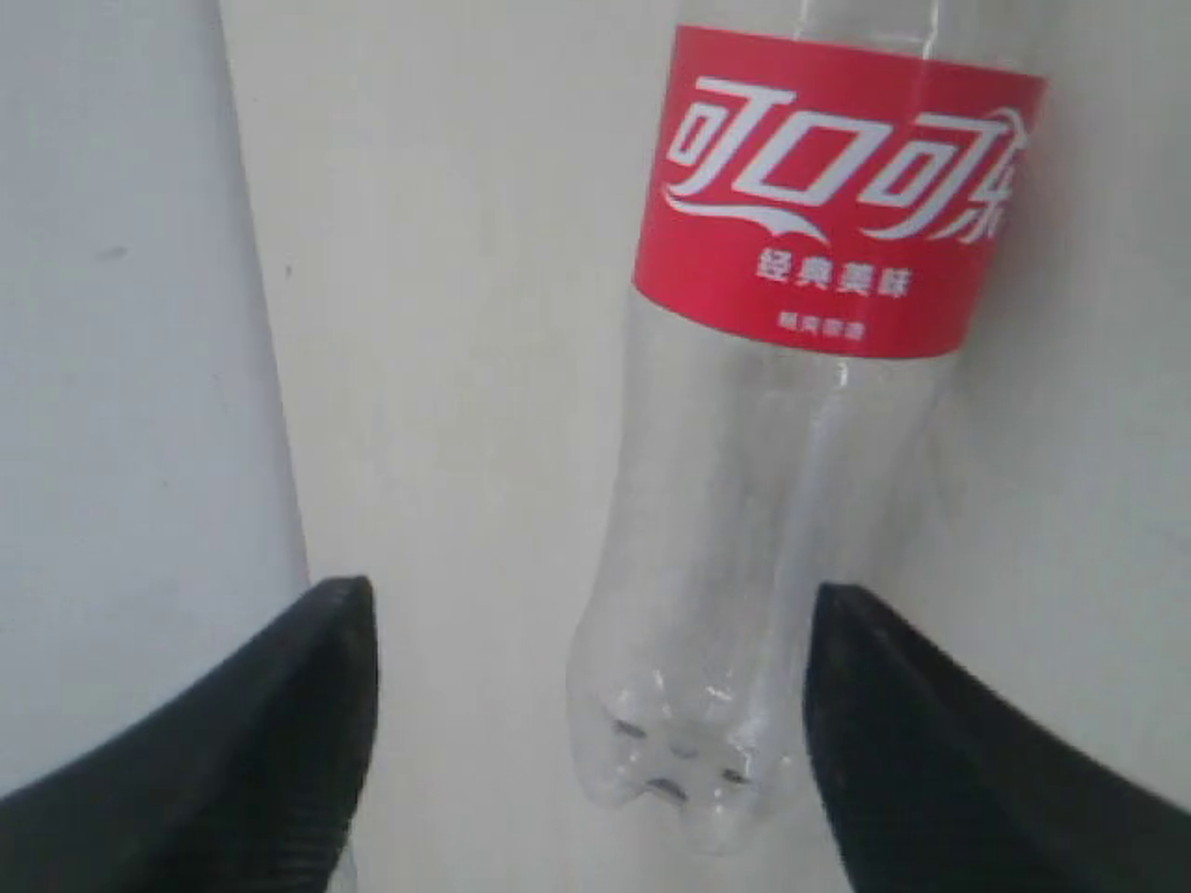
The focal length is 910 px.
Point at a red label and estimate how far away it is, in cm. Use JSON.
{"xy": [832, 185], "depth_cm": 13.6}
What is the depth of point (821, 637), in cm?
11.2
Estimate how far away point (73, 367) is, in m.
0.245
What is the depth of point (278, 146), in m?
0.277
